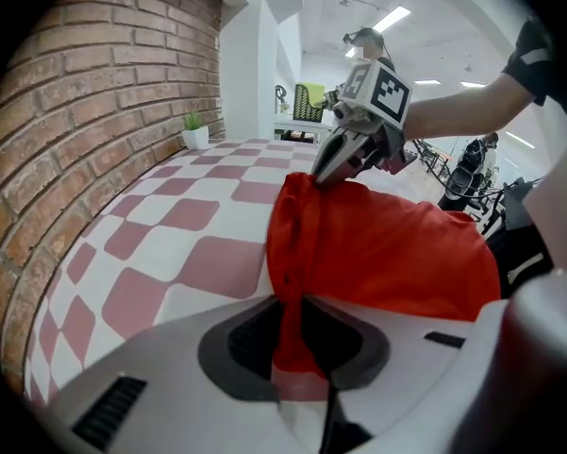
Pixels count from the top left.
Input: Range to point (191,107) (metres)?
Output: 0.391 metres
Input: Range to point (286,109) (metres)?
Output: 1.229 metres
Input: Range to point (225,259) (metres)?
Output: 0.146 metres
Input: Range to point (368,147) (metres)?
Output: 0.158 metres
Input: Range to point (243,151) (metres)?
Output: 0.385 metres
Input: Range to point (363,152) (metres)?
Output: 0.162 metres
